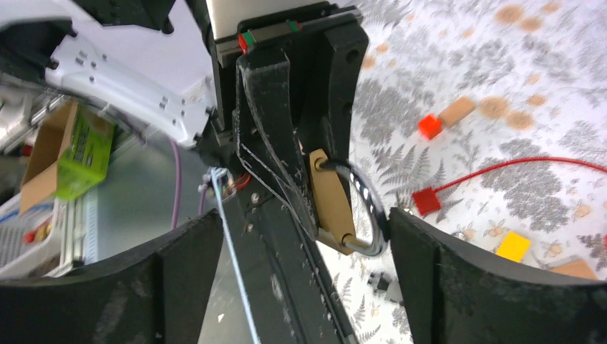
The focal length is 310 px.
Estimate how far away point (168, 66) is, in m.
0.726
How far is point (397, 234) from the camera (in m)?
0.134
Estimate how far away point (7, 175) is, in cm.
245.6
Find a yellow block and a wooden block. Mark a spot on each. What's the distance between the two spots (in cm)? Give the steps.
Yellow block: at (515, 245), depth ≈ 37.4 cm
Wooden block: at (462, 107), depth ≈ 46.9 cm
Difference in the image plane ≈ 19.0 cm
Depth difference = 46.9 - 37.4 = 9.5 cm
Distance = √(difference in the image plane² + depth difference²) = √(19.0² + 9.5²) = 21.2 cm
